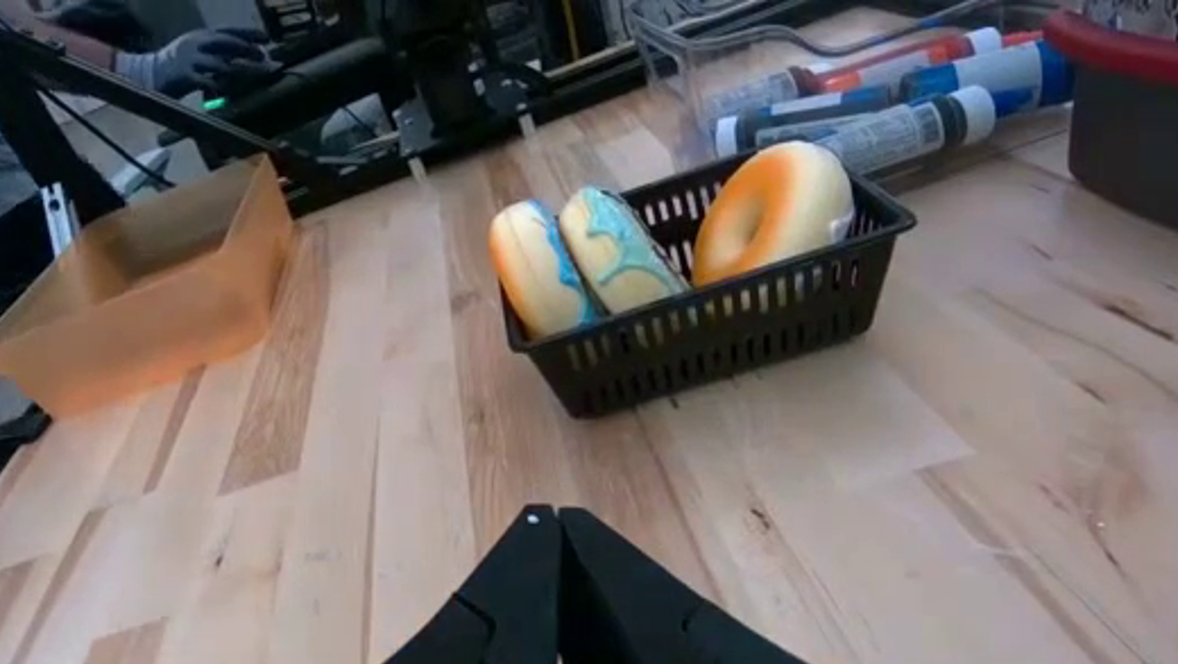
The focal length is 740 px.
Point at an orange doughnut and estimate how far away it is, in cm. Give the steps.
Pixel: (782, 214)
Edges: (700, 230), (848, 179)
Size in the image = √((848 - 700)² + (230 - 179)²) = 157 px
True size ≈ 6.6 cm
Distance from the camera = focal length × true size / size in the image = 740 × 6.6 / 157 = 31.1 cm
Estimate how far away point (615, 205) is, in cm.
30.1
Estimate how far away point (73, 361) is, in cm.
49.2
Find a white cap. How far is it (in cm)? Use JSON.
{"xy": [972, 98], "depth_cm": 36.8}
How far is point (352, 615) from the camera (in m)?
0.281
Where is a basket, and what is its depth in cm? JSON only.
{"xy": [775, 313], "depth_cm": 28.8}
